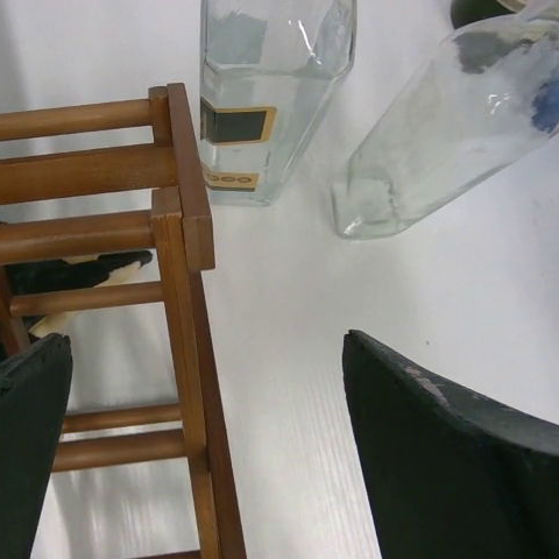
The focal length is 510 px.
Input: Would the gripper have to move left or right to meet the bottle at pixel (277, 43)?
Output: right
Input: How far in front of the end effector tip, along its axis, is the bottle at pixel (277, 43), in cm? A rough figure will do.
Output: about 12 cm
